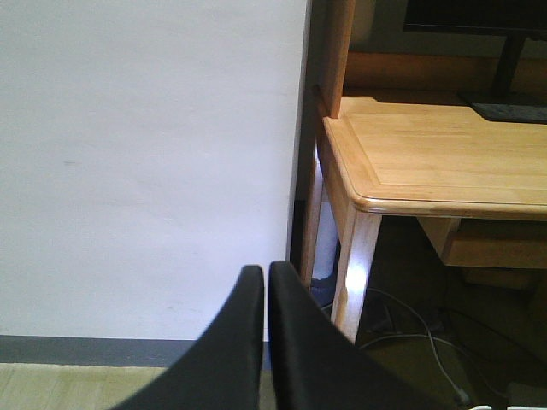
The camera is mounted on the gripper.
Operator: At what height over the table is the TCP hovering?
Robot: About 208 mm
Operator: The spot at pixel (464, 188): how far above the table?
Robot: About 0 mm
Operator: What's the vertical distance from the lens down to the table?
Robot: About 295 mm
